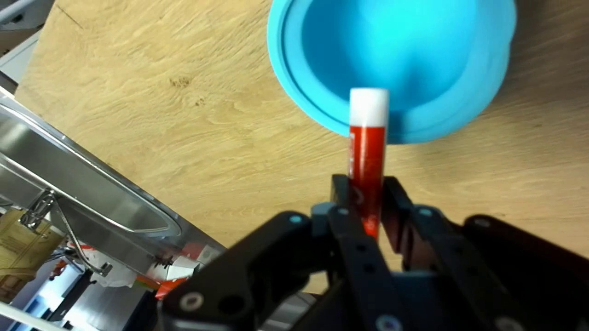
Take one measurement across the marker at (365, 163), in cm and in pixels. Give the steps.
True size ~ 1.6 cm
Edge pixels: (349, 163), (384, 164)
Apparent size = sqrt((384 - 349)**2 + (164 - 163)**2) = 35 px
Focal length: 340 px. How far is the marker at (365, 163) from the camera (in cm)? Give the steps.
Distance = focal length * true size / apparent size = 340 * 1.6 / 35 = 15.5 cm
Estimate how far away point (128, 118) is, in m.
0.41
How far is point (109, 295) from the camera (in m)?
3.01
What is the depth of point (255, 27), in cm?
23.6
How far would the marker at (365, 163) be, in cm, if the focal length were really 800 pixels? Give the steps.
Distance = focal length * true size / apparent size = 800 * 1.6 / 35 = 36.6 cm
